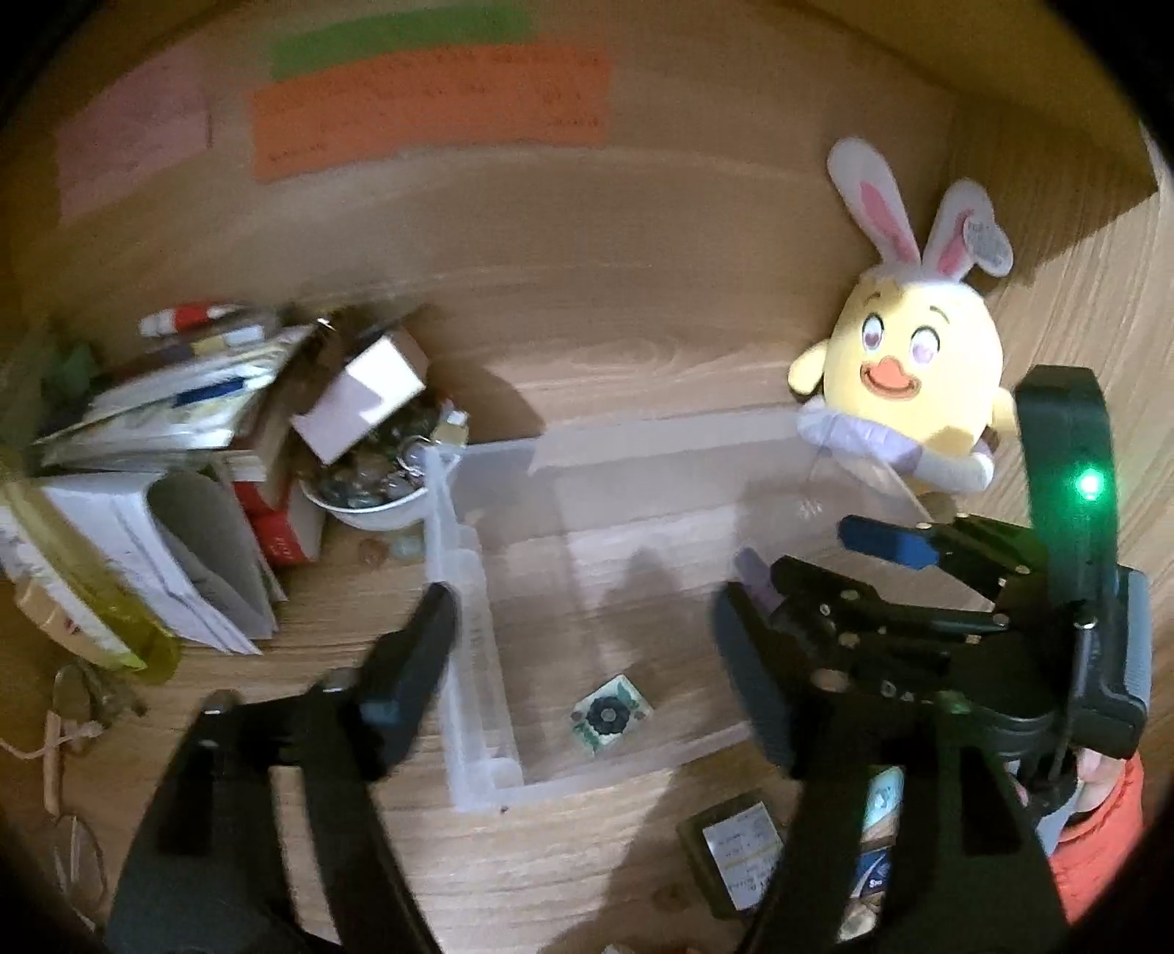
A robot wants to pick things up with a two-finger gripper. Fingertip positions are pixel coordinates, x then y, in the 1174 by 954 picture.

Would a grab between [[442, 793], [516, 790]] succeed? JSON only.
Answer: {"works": false, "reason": "finger_hits_object"}

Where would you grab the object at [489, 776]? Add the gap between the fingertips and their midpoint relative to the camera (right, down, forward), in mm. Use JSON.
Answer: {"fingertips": [[558, 842], [587, 741]], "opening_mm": 42, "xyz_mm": [-5, 114, 133]}

